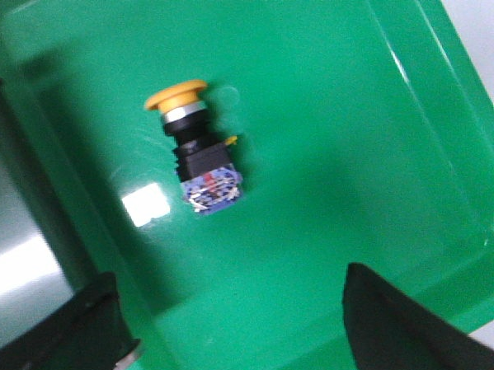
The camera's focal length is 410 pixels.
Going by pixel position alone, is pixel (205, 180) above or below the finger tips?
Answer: Above
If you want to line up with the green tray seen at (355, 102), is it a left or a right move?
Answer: Right
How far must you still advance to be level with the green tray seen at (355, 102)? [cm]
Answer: ~17.4 cm
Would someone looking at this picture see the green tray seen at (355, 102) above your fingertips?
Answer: Yes
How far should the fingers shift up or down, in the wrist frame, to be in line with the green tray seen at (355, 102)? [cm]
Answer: Up: 3.0 cm
